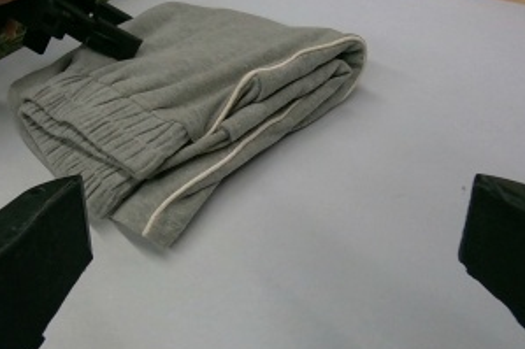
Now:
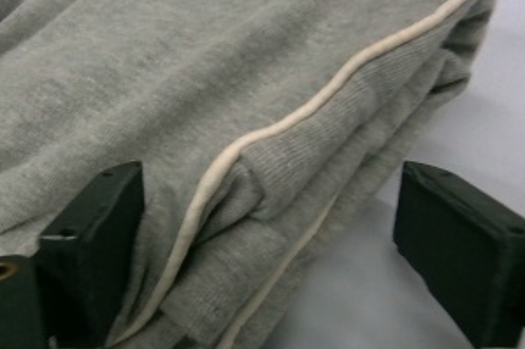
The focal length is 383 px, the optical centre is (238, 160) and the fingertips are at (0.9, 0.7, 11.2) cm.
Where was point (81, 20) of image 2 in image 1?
[195, 42]
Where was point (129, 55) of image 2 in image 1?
[217, 56]
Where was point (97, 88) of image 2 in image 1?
[202, 65]
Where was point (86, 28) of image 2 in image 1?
[198, 45]
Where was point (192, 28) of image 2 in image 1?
[245, 48]
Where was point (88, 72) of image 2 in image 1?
[199, 60]
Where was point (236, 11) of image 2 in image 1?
[266, 43]
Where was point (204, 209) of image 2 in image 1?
[240, 90]
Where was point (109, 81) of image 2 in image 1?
[208, 64]
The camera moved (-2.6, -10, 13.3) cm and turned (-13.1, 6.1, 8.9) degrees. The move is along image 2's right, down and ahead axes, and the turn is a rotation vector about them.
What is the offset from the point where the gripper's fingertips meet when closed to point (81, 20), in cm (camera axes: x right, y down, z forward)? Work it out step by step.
Match in image 1: (195, 42)
Lens distortion: small
Without the rotation = (195, 42) rotated by (13.1, -6.1, -8.9) degrees = (119, -54)
Shift in y = -54 − 20 = -74 px
Pixels from centre = -54 − 160 = -214 px
Depth = (focal length × move down − pixels from centre × move ahead) ÷ shift = (383 × (-10) − (-214) × 13.3) ÷ (-74) = (-3830 − (-2846.2)) ÷ (-74) = -983.8 ÷ (-74) = 13.3 cm
Right of the camera = (x − centre x) × depth ÷ focal length = (81 − 238) × 13.3 ÷ 383 = -5.5 cm
Down from the camera = (y − centre y) × depth ÷ focal length = (20 − 160) × 13.3 ÷ 383 = -4.9 cm
From the fingertips = (right, down, depth) − fingertips = (-5.5, -4.9, 13.3) − (0.9, 0.7, 11.2) = (-6.4, -5.6, 2.1) cm
Would the fingertips close on that exact spot? no
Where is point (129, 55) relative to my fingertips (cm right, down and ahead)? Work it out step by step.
Match in image 1: (217, 56)
Lens distortion: small
Without the rotation = (217, 56) rotated by (13.1, -6.1, -8.9) degrees = (147, -40)
Shift in y = -40 − 55 = -95 px
Pixels from centre = -40 − 160 = -200 px
Depth = (focal length × move down − pixels from centre × move ahead) ÷ shift = (383 × (-10) − (-200) × 13.3) ÷ (-95) = (-3830 − (-2660)) ÷ (-95) = -1170 ÷ (-95) = 12.3 cm
Right of the camera = (x − centre x) × depth ÷ focal length = (129 − 238) × 12.3 ÷ 383 = -3.5 cm
Down from the camera = (y − centre y) × depth ÷ focal length = (55 − 160) × 12.3 ÷ 383 = -3.4 cm
From the fingertips = (right, down, depth) − fingertips = (-3.5, -3.4, 12.3) − (0.9, 0.7, 11.2) = (-4.4, -4.1, 1.1) cm
Would the fingertips close on that exact spot? no
